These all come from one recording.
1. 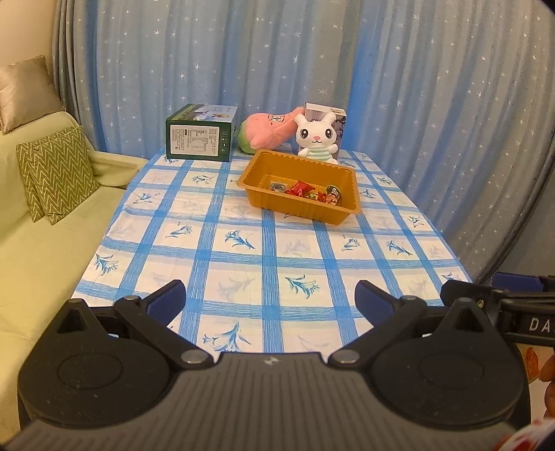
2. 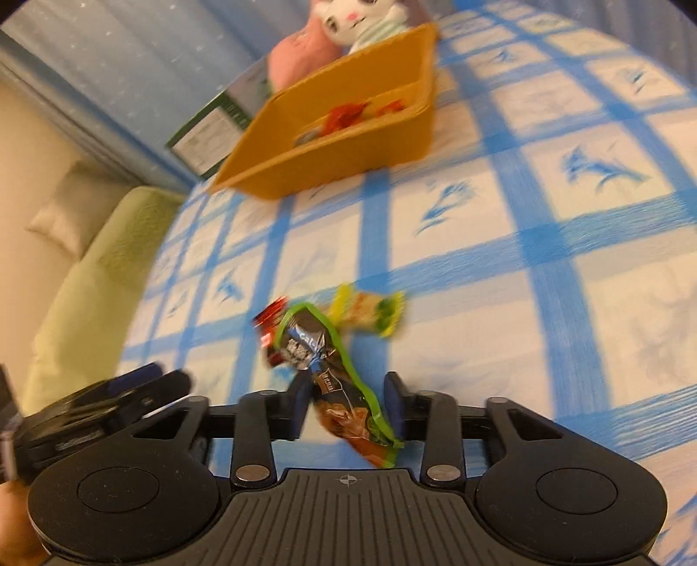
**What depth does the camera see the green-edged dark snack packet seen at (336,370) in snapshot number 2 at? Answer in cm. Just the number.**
13.9

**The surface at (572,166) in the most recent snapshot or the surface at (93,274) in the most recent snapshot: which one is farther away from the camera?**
surface at (93,274) in the most recent snapshot

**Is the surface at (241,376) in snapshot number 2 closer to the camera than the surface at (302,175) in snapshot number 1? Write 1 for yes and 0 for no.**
1

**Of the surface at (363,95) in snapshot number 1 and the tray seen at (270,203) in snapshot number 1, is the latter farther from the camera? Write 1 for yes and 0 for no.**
0

